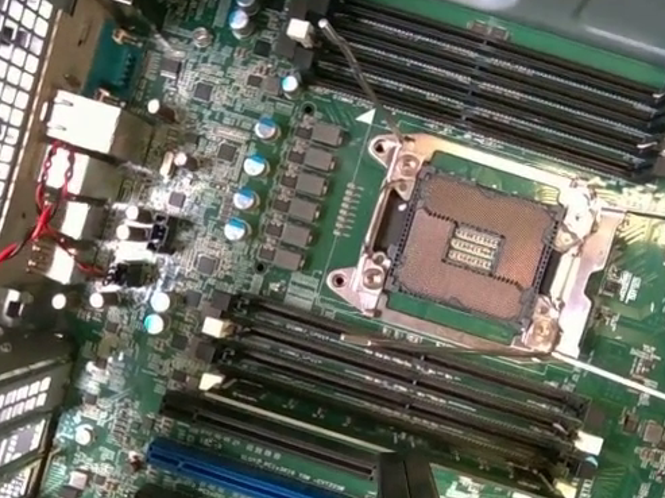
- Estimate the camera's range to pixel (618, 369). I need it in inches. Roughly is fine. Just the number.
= 8
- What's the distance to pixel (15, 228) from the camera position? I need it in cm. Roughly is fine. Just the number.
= 20
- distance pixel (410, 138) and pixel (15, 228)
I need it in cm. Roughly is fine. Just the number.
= 15
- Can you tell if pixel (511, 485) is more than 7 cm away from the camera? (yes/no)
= yes
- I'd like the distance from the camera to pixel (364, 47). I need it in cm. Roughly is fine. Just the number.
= 21
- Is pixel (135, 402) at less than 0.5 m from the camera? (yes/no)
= yes
